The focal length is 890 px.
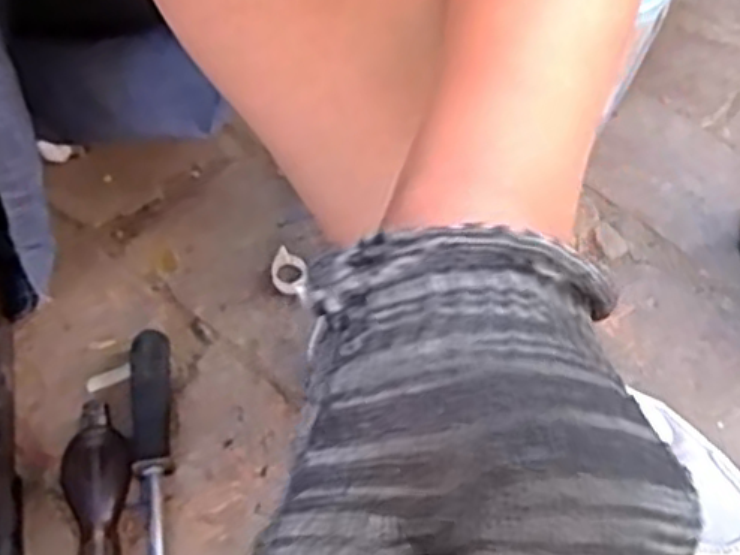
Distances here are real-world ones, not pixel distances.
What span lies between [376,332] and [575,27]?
0.111 m

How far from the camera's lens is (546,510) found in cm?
15.3

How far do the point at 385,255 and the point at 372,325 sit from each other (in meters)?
0.015

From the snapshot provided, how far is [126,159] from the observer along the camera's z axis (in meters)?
0.632

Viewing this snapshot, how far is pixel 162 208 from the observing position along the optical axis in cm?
61.7

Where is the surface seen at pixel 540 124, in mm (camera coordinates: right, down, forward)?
(45, -41, 230)

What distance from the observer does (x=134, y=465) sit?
1.623 ft

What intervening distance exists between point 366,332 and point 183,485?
1.132ft

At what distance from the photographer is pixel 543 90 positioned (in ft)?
0.761

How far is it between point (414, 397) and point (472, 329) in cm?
1.8

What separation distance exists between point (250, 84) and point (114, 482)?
0.266 meters

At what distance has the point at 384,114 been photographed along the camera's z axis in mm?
307

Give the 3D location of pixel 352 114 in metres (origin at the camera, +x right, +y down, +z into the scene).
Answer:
(-0.005, -0.056, 0.307)

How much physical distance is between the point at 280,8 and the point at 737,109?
1.655ft

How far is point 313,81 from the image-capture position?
11.55 inches

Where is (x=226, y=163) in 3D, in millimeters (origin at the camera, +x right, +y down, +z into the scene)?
(-95, -80, 634)

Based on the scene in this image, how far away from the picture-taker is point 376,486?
0.169m

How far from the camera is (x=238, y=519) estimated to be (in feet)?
1.631
